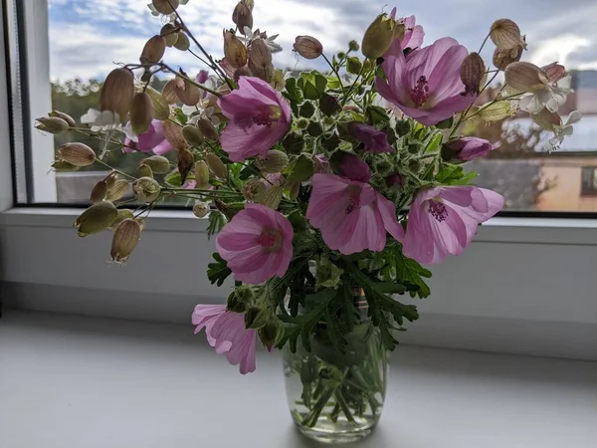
Q: Can you estimate how wide the glass jar vase actually is?
A: Approximately 6.5 cm
Q: Estimate the dried seed pod at <117, 93>'s real width, not how big it looks in the image.
A: Approximately 1.5 cm
Q: Camera-to-small white flower at <562, 131> range?
A: Approximately 45.3 cm
Q: Which object has the greater depth, the dried seed pod at <117, 93> or the glass jar vase?
A: The glass jar vase
Q: Sanity check: how long is the small white flower at <562, 131> really?
A: Approximately 2.5 cm
